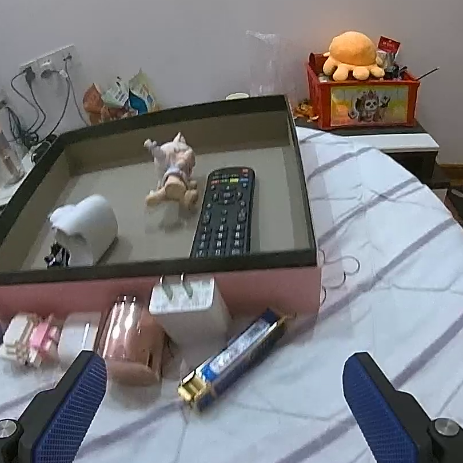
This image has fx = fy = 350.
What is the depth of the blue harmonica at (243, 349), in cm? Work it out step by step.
Actual size ~ 7.9 cm
Edges: (183, 402), (282, 317)
Apparent size = sqrt((282 - 183)**2 + (402 - 317)**2) = 130 px
Depth = focal length * actual size / apparent size = 350 * 7.9 / 130 = 21.3 cm
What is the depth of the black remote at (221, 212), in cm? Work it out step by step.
Actual size ~ 4.4 cm
Edges: (200, 211), (252, 214)
Apparent size = sqrt((252 - 200)**2 + (214 - 211)**2) = 52 px
Depth = focal length * actual size / apparent size = 350 * 4.4 / 52 = 29.6 cm
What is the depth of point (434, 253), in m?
0.241
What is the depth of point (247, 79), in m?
1.088
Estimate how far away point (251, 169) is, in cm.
33.6
